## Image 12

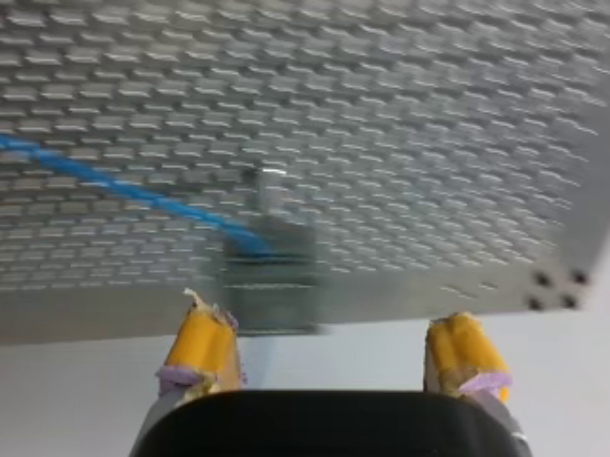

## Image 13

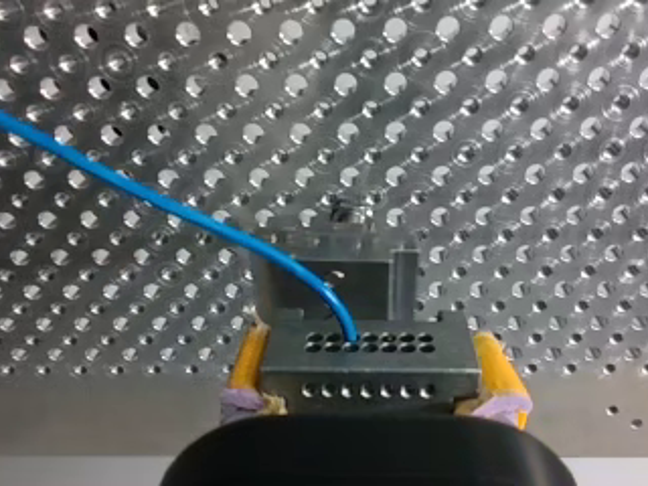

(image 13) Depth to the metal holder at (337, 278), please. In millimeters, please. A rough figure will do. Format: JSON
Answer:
{"estimate_mm": 152}
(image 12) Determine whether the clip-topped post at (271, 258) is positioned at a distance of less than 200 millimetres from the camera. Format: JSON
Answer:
{"estimate": false}
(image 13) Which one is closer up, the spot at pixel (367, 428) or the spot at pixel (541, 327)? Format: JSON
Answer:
{"estimate": "spot at pixel (367, 428)"}
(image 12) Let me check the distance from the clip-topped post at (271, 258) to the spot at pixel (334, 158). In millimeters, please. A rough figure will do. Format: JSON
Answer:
{"estimate_mm": 95}
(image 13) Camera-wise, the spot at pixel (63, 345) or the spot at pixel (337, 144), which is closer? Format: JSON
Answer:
{"estimate": "spot at pixel (337, 144)"}
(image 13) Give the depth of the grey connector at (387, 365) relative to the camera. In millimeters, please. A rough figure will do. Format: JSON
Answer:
{"estimate_mm": 113}
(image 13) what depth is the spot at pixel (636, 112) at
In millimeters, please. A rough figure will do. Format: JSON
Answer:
{"estimate_mm": 241}
